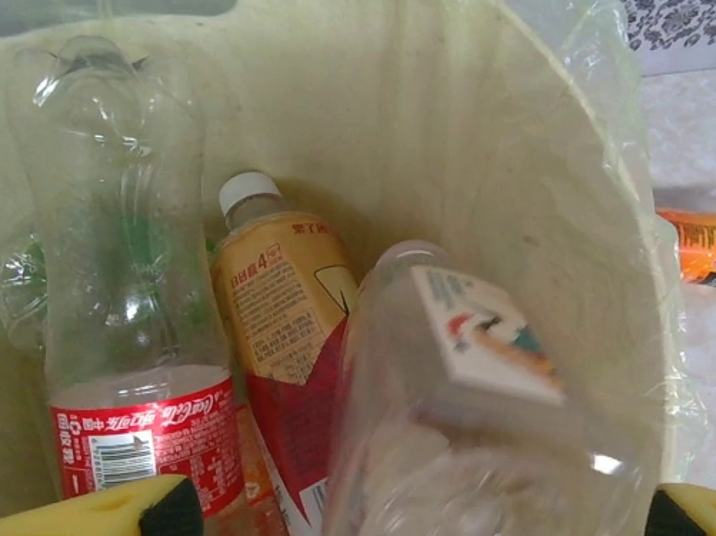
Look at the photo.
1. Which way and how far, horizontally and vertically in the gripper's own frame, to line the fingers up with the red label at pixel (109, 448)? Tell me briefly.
It's 0.10 m to the left and 0.05 m down.
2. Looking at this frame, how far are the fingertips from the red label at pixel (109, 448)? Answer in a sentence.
The gap from the gripper tips to the red label at pixel (109, 448) is around 0.13 m.
